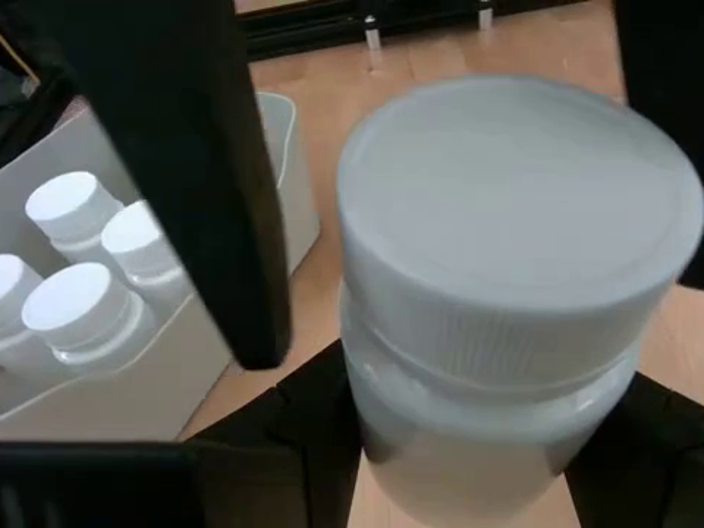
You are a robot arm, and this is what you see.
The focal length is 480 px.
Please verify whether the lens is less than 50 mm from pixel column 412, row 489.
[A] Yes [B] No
B
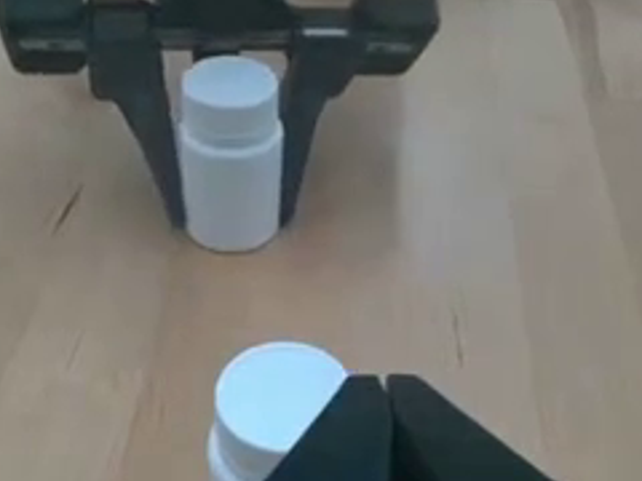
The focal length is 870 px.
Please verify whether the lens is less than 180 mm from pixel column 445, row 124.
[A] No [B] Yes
A
